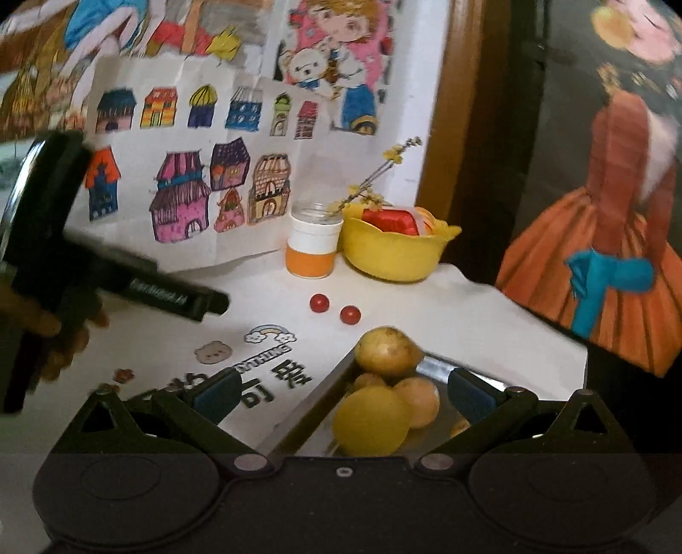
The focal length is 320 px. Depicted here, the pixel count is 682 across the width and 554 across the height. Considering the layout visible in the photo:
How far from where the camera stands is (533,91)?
559mm

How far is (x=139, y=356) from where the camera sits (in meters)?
0.273

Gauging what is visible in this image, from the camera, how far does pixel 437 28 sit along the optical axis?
0.471 meters

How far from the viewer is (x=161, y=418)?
0.070 m

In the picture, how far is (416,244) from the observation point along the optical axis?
462mm

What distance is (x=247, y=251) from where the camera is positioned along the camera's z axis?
1.476 feet

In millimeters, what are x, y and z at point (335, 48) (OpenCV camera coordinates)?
(-15, -389, 396)

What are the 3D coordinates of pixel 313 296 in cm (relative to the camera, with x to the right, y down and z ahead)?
(-4.1, 0.3, 41.5)

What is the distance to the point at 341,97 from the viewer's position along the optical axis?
17.91 inches

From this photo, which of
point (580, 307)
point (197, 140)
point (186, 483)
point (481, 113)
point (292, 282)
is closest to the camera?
point (186, 483)

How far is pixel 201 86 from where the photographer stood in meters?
0.283

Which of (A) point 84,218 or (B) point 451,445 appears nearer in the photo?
(B) point 451,445

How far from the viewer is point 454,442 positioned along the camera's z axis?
0.202 feet

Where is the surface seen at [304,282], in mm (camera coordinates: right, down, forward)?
(-60, -18, 483)

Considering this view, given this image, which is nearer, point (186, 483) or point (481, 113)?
point (186, 483)

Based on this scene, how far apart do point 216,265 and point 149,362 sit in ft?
0.616

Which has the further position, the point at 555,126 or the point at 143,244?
the point at 555,126

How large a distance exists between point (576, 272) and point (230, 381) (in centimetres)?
80.9

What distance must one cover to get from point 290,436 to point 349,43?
556 millimetres

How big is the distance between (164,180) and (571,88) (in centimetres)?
85.2

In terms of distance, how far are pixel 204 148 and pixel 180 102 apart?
6.7cm

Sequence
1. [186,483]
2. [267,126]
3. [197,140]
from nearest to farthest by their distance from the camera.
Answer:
[186,483], [197,140], [267,126]

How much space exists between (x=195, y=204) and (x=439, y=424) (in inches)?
14.37
